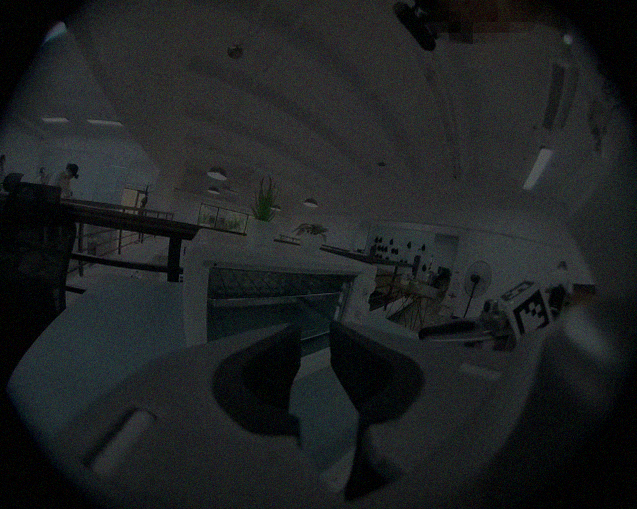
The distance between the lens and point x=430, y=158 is 2.71m.
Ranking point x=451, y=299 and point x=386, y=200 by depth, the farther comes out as point x=386, y=200.
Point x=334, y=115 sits 2.44m from the camera.
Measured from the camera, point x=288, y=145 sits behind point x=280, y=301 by 3.05m.
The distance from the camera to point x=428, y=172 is 3.18m.
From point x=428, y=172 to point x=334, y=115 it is 2.78m.
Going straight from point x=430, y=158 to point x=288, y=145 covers 3.62m.
